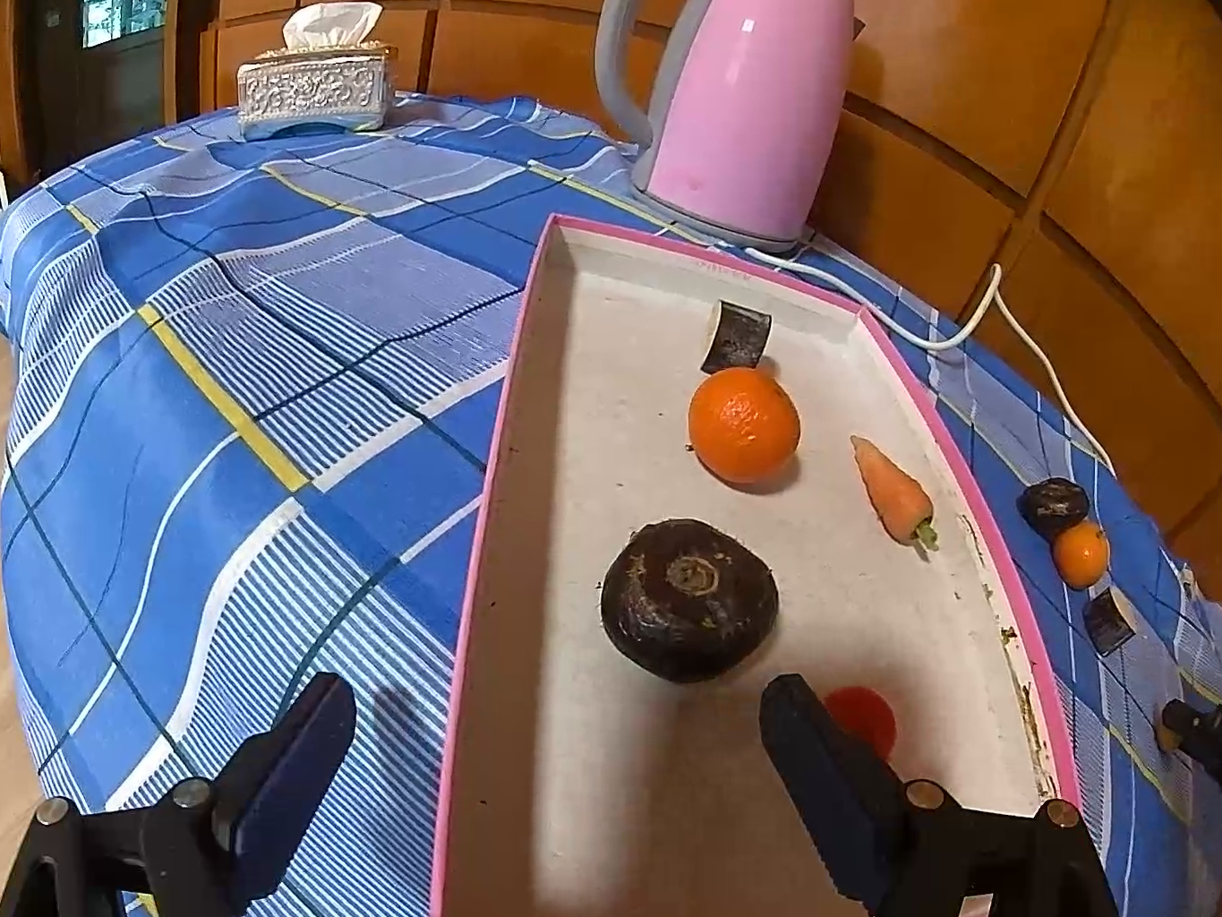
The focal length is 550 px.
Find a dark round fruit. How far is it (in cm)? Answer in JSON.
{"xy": [687, 599], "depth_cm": 12.5}
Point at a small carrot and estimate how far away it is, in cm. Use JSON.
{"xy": [901, 501], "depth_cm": 17.8}
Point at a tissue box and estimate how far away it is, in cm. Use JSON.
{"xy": [294, 85], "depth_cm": 38.9}
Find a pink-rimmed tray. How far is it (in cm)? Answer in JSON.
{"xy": [628, 861], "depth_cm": 10.6}
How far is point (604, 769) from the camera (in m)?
0.12
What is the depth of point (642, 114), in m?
0.32
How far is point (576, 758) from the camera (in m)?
0.12
